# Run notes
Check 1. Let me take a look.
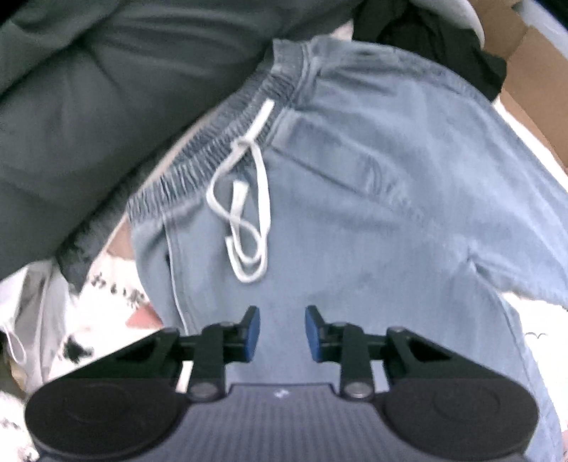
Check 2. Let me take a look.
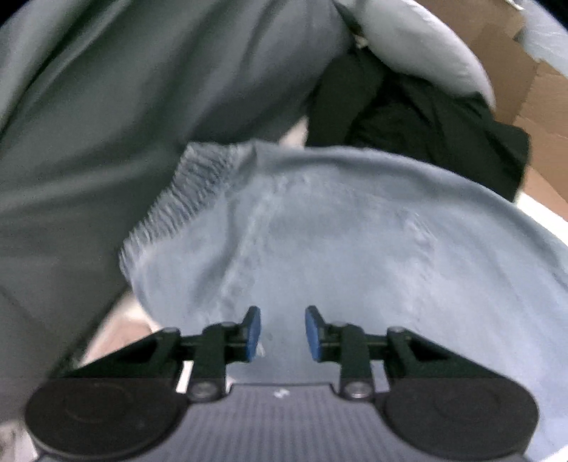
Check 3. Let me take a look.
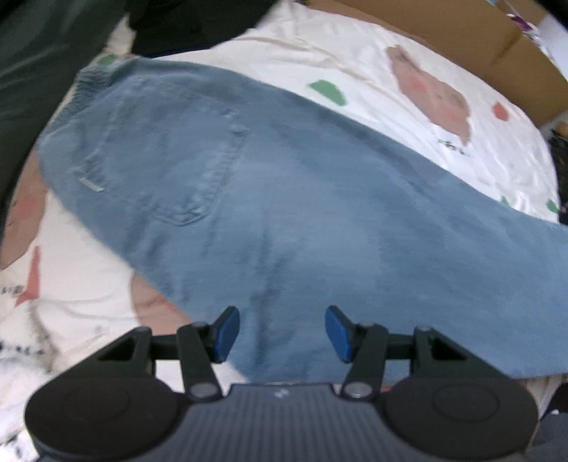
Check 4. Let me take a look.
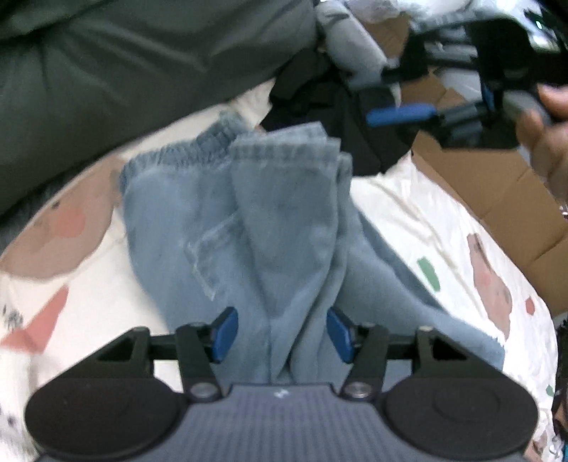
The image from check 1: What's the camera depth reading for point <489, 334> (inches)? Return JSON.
{"answer_in": 7.9}
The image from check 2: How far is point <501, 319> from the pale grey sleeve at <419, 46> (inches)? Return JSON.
{"answer_in": 10.8}
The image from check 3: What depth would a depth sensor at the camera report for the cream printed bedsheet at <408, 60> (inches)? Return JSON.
{"answer_in": 15.2}
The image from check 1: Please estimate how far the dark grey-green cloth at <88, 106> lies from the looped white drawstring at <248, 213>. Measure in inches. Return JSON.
{"answer_in": 7.7}
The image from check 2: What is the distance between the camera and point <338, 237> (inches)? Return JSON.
{"answer_in": 8.4}
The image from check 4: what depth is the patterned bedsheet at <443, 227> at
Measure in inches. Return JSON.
{"answer_in": 18.1}
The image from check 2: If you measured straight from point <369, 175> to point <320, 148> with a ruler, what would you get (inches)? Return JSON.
{"answer_in": 2.2}
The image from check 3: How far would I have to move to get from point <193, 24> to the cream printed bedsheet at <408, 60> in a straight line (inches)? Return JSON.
{"answer_in": 15.7}
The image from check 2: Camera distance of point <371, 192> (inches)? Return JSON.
{"answer_in": 8.5}
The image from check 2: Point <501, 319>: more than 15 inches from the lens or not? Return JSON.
{"answer": false}
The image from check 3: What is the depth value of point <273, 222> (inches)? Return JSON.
{"answer_in": 9.5}
